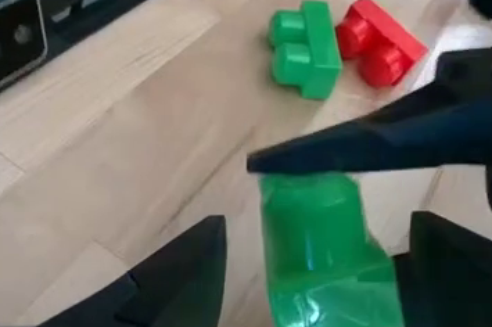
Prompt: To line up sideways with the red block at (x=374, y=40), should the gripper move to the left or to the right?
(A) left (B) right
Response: B

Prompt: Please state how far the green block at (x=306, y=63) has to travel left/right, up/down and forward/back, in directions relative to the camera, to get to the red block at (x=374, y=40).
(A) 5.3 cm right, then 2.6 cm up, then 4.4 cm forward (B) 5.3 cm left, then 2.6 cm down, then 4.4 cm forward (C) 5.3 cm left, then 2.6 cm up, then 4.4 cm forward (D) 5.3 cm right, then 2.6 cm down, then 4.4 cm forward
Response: A

